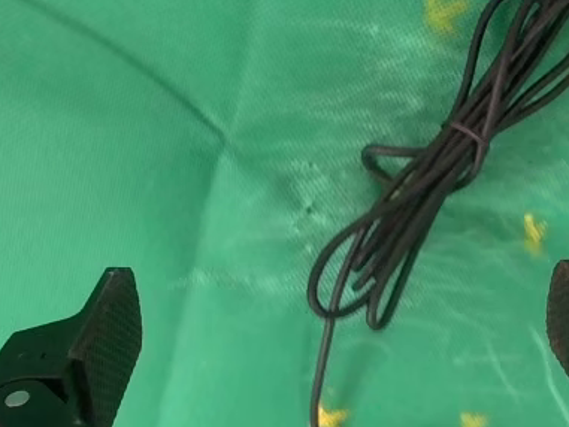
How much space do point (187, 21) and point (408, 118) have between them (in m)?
0.075

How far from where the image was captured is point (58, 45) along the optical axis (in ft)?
0.622

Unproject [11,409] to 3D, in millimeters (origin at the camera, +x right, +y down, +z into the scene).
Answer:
(-41, 29, 96)

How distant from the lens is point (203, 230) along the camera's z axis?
210 millimetres

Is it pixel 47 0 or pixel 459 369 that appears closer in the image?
pixel 47 0

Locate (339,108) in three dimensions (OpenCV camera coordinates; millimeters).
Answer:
(18, -33, 207)

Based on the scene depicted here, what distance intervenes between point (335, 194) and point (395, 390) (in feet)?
0.258

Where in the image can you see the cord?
[463,145]

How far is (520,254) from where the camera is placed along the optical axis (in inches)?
9.10

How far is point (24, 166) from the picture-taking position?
19.6cm

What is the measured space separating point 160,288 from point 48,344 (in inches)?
3.86

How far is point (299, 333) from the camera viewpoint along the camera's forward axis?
0.224 metres

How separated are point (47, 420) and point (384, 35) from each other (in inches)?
6.08

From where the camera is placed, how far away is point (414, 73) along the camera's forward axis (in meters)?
0.209

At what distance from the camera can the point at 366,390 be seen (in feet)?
0.768

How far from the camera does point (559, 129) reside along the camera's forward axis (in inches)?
8.74
